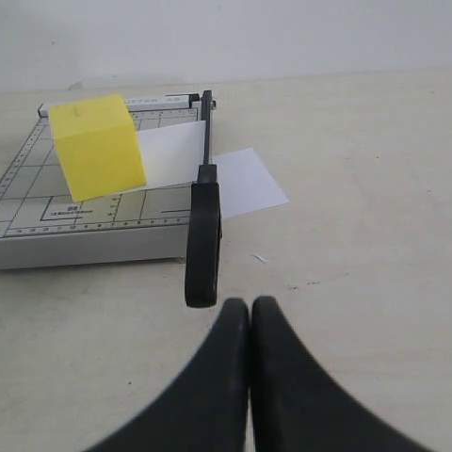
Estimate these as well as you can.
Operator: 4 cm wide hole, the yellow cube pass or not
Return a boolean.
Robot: false
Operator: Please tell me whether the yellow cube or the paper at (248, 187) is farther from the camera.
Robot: the paper
